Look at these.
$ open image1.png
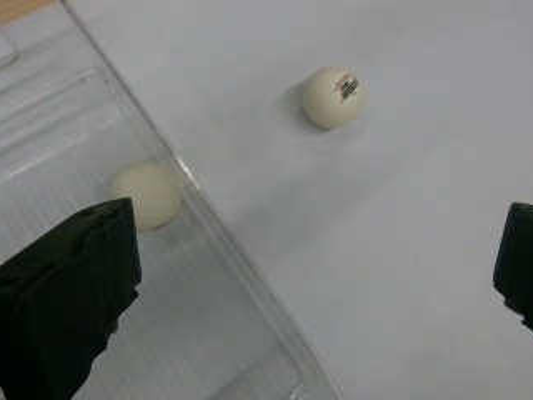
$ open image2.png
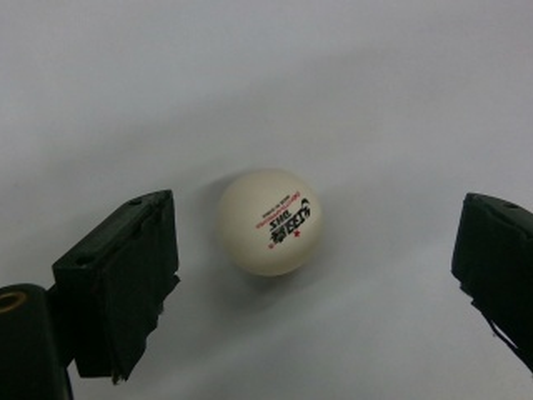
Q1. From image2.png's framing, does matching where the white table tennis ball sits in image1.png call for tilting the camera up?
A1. no

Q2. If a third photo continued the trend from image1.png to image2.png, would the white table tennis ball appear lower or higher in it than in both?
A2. lower

